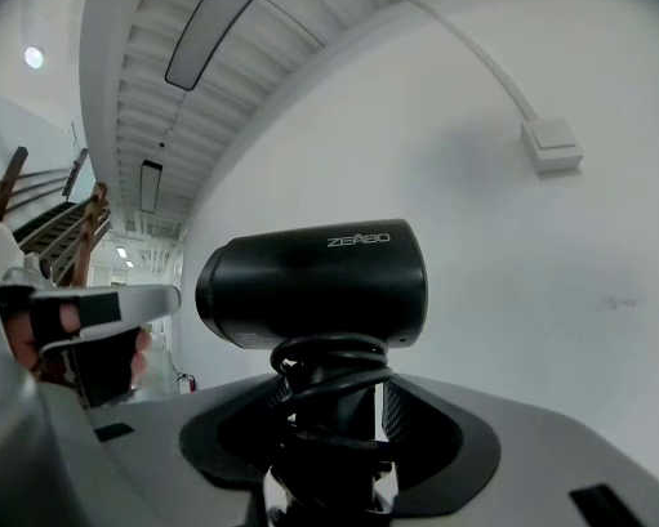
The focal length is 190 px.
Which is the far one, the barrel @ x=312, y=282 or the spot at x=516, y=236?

The spot at x=516, y=236 lies farther out.

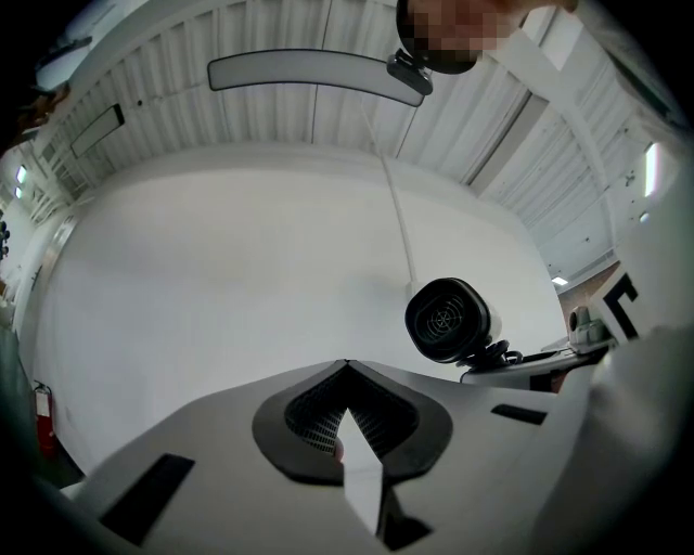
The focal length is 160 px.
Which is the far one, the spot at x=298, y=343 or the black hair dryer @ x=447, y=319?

The spot at x=298, y=343 lies farther out.

